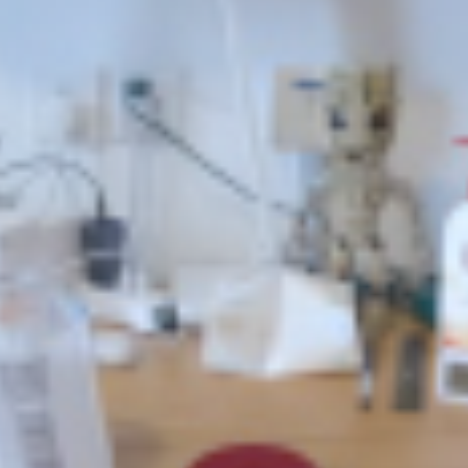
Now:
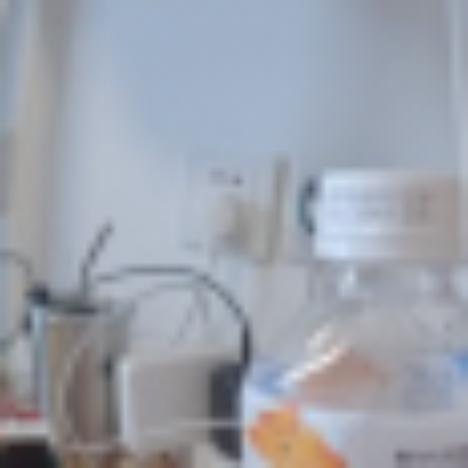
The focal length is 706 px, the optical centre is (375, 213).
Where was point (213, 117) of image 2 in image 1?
[50, 46]
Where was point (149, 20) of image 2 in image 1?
out of view
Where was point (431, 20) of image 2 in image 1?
out of view
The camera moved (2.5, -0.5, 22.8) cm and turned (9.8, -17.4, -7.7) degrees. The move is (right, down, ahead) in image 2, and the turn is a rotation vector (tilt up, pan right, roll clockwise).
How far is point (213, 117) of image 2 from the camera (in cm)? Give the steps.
In image 1: (50, 46)
Lens distortion: too large to triangulate
Depth: about 57.2 cm
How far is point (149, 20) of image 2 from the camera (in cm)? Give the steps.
In image 1: out of view, so can't triangulate
Depth: about 58.3 cm
